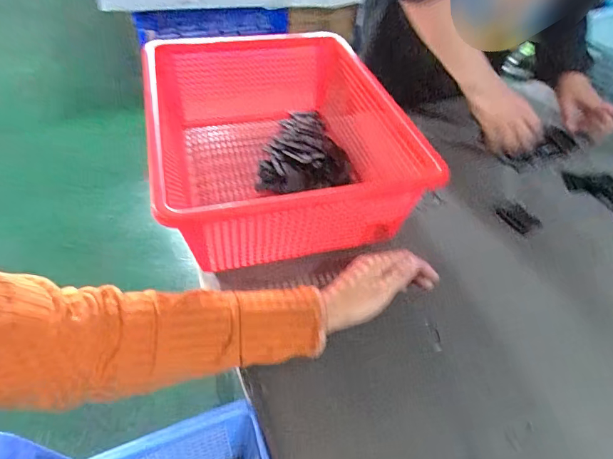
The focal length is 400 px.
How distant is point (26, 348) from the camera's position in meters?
0.259

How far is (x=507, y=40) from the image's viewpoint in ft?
2.648

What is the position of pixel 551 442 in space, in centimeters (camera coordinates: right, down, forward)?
(26.4, 22.9, 42.8)

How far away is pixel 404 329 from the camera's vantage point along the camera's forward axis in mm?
469

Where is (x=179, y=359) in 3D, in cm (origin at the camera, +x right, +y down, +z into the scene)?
(-11.0, 11.2, 34.3)

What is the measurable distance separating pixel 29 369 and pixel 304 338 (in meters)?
0.213

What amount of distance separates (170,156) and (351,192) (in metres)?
0.327

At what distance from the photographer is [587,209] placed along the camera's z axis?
1.981 feet

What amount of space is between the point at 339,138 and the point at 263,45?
0.188 meters

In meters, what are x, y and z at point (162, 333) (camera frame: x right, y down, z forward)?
(-0.123, 0.089, 0.338)

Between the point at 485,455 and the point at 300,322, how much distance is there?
0.265m

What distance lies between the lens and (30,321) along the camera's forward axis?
0.853 ft

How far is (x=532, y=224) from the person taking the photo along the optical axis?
1.857ft

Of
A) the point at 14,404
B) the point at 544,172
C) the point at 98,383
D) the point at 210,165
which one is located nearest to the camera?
the point at 14,404

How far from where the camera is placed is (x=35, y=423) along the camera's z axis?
0.569 m

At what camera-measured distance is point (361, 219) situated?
45.8 centimetres

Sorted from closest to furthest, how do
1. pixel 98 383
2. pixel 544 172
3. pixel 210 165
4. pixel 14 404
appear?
1. pixel 14 404
2. pixel 98 383
3. pixel 210 165
4. pixel 544 172

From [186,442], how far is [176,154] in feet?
1.313

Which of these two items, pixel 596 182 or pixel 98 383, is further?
pixel 596 182

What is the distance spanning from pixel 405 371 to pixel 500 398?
10.7 centimetres

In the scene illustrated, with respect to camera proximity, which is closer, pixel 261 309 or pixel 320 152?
pixel 261 309

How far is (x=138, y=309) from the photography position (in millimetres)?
333

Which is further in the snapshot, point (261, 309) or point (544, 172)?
point (544, 172)
